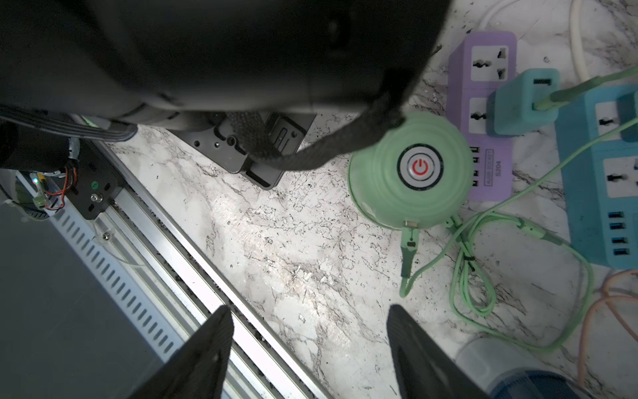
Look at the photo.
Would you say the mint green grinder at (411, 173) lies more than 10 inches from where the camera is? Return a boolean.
False
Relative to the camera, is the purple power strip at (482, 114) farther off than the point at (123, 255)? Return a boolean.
False
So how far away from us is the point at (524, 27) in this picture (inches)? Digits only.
10
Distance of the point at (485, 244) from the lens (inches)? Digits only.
10
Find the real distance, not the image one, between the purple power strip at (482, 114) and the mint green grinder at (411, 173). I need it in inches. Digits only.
6
